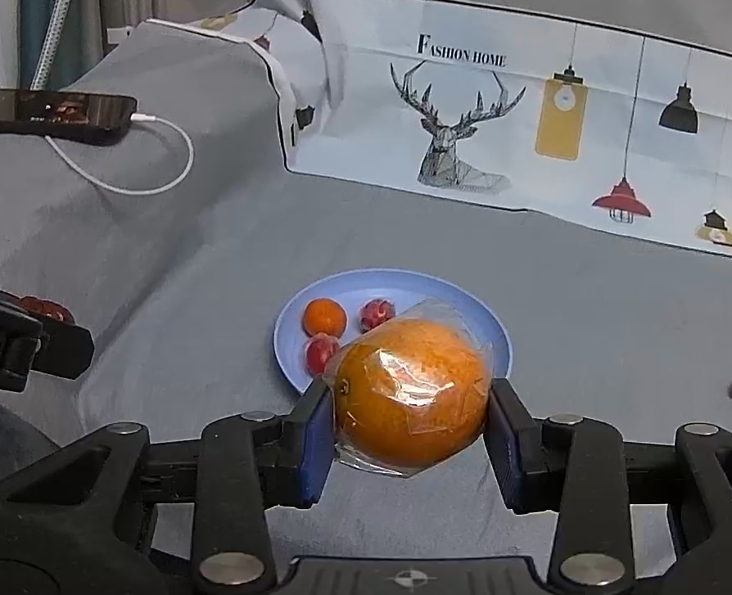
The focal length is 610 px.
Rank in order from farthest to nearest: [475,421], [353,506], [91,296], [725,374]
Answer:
1. [725,374]
2. [91,296]
3. [353,506]
4. [475,421]

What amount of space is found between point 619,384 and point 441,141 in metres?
0.45

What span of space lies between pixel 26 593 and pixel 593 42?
34.62 inches

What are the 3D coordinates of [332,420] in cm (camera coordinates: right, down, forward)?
(-0.7, 2.6, 12.7)

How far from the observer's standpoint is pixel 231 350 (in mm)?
530

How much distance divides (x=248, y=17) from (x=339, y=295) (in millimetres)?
507

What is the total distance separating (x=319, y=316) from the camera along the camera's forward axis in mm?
535

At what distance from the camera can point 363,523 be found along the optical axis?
1.313ft

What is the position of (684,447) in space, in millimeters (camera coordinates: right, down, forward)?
(49, 24, 84)

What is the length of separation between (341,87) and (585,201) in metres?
0.38

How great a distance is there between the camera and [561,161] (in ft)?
2.63

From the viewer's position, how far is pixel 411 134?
2.770ft

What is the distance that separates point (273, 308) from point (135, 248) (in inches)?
5.57

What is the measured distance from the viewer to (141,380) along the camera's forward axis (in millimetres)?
492

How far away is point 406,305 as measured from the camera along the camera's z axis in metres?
0.58

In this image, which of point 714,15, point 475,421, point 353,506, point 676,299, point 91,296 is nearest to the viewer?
point 475,421

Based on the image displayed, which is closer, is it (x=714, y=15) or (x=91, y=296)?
(x=91, y=296)

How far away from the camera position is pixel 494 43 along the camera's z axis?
0.80 meters

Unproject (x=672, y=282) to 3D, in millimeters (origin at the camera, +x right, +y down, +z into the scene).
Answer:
(351, -13, 644)

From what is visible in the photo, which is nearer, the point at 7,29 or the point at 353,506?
the point at 353,506

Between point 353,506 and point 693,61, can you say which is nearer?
point 353,506

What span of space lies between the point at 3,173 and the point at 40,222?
6.5cm

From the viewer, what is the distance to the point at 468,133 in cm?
83.1
